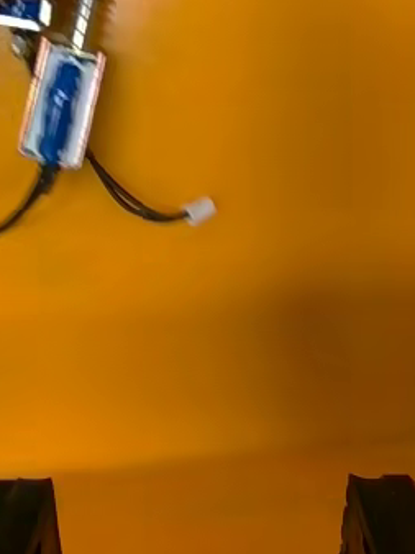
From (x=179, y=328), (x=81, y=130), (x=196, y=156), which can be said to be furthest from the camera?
(x=179, y=328)

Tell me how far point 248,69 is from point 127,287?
0.239ft

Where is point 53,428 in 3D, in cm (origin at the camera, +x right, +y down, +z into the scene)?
(-4.9, 4.7, 21.1)

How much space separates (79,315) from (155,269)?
1.07 inches

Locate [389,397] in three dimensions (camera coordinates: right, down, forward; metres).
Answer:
(0.059, 0.038, 0.214)

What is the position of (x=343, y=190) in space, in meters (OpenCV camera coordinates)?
(0.040, -0.025, 0.186)

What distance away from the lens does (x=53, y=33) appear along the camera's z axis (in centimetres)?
16.2

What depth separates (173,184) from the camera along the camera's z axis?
0.183 metres

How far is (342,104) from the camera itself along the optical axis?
0.176 m

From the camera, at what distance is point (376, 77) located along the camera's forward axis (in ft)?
0.570

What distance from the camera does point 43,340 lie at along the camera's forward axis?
19.9 centimetres

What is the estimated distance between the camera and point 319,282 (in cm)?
19.7

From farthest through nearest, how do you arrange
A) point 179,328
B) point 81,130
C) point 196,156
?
1. point 179,328
2. point 196,156
3. point 81,130

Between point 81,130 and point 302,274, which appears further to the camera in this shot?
point 302,274

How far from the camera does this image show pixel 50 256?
0.620 ft

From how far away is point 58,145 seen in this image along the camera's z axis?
159 millimetres

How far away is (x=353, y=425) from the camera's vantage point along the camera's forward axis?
0.217 metres

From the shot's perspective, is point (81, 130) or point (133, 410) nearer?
point (81, 130)

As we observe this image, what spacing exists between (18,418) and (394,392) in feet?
0.393

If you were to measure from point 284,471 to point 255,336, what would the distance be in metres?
0.046

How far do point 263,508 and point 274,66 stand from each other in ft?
0.425
